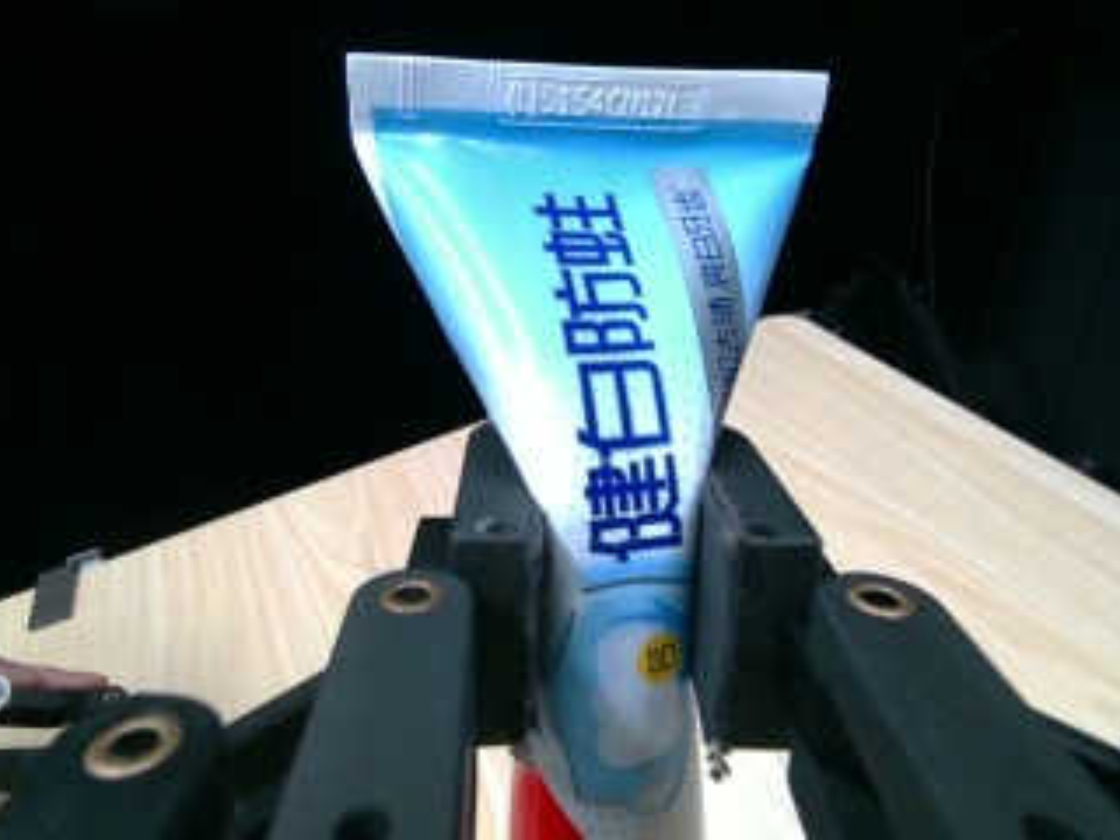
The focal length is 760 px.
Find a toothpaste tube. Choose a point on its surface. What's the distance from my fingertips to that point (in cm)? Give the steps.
Where the fingertips would meet: pixel (587, 464), depth ≈ 11.2 cm
Toothpaste tube: pixel (586, 187), depth ≈ 9.3 cm
Ahead = object depth - fingertip depth = 9.3 - 11.2 = -1.9 cm
Right of the fingertips ≈ -0.2 cm
Down from the fingertips ≈ -3.5 cm
Total distance = √(ahead² + right² + down²) = √((-1.9)² + (-0.2)² + (-3.5)²) = 4.0 cm
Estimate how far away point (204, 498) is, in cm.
88.0
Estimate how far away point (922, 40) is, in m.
1.082
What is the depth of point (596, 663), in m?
0.084
